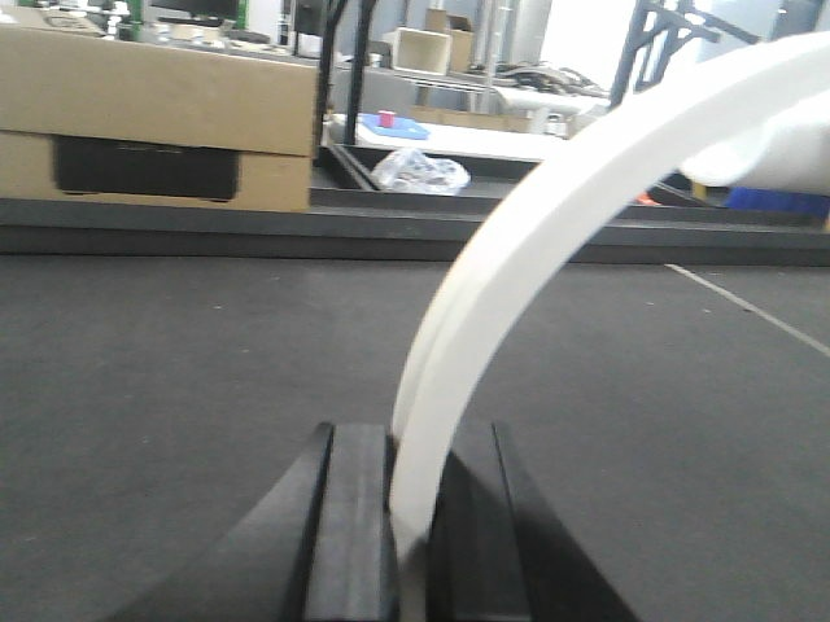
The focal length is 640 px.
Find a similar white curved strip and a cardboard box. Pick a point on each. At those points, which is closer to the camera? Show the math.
Similar white curved strip: at (566, 200), depth ≈ 8.7 cm
Cardboard box: at (117, 122), depth ≈ 86.0 cm
Depths: 8.7 < 86.0
Closer: similar white curved strip
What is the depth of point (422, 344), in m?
0.101
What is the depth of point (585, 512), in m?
0.573
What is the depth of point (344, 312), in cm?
86.0
